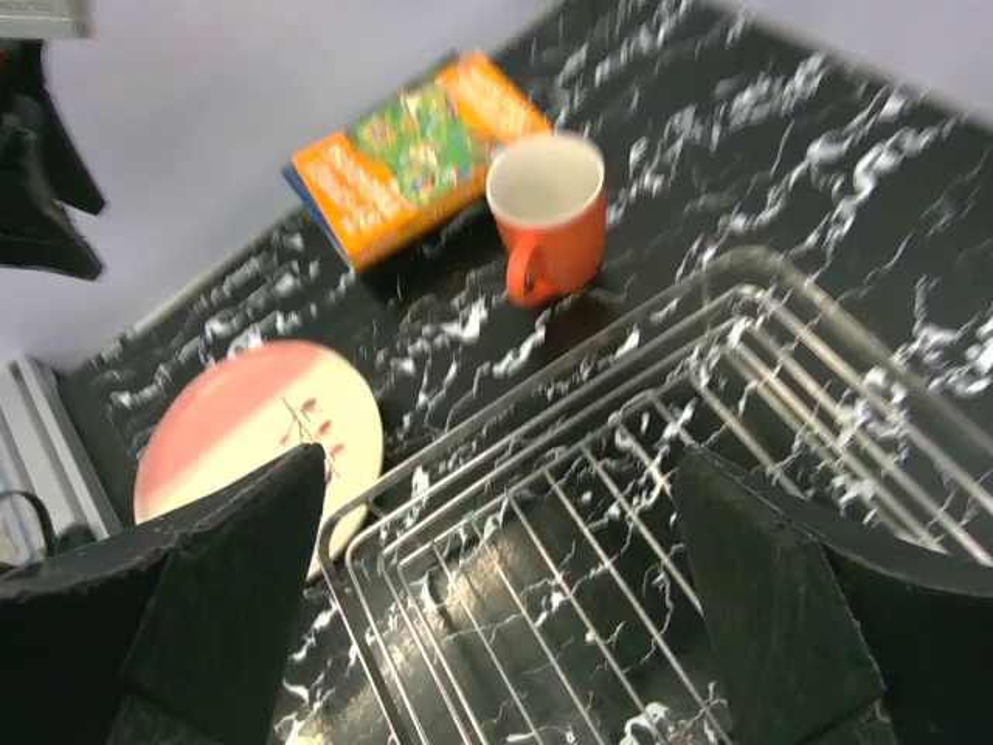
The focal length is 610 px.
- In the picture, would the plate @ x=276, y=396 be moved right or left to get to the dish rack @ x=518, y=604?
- right
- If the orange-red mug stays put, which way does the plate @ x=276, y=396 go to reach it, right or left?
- right
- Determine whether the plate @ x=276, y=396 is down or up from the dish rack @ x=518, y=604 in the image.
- up
